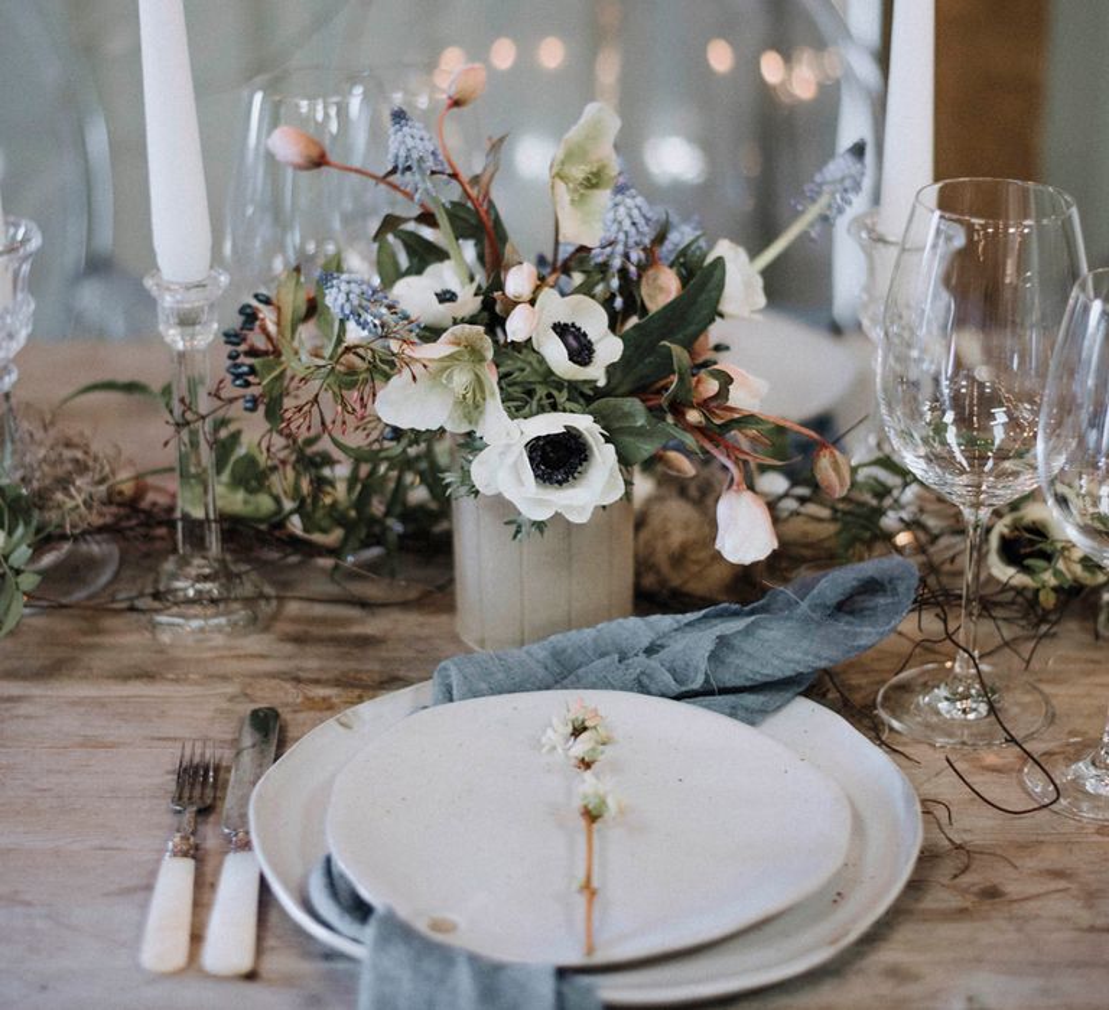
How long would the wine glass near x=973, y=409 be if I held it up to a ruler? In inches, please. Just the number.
9.6
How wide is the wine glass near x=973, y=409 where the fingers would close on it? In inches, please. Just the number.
2.7
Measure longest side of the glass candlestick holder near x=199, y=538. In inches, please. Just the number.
6.8
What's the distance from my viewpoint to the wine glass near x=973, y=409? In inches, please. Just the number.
38.0
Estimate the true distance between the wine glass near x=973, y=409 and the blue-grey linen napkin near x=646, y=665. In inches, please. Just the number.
7.2
